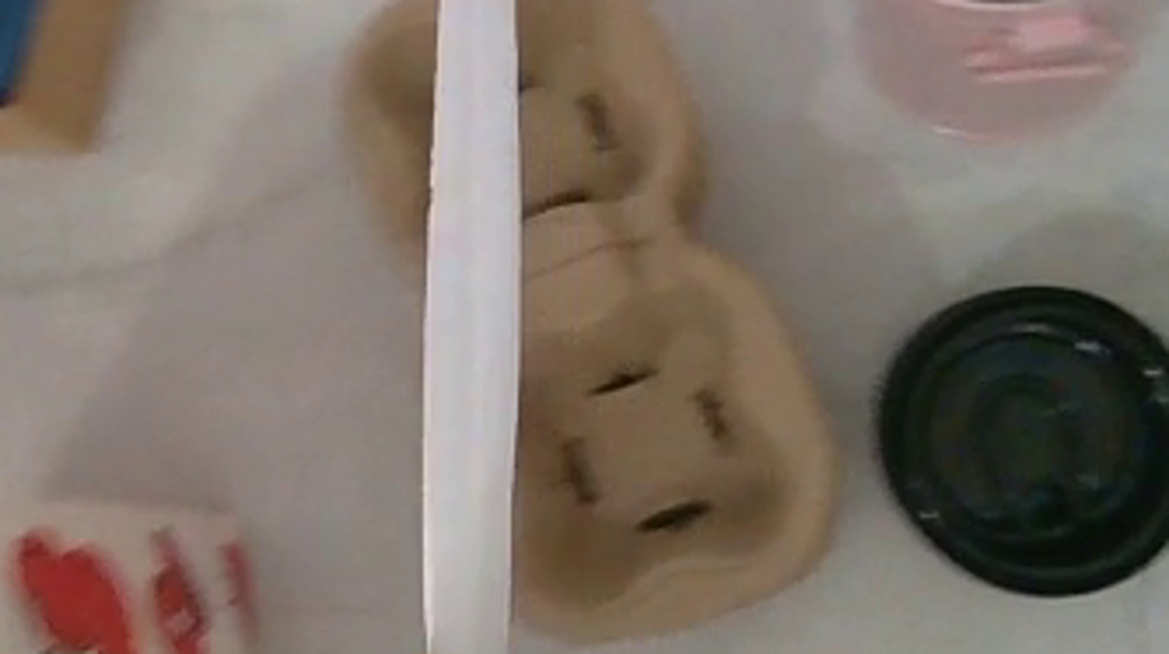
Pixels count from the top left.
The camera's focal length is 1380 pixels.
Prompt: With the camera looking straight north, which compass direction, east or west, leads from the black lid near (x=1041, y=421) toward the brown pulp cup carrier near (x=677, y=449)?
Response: west

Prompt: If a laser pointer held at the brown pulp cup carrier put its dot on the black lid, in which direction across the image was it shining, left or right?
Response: right

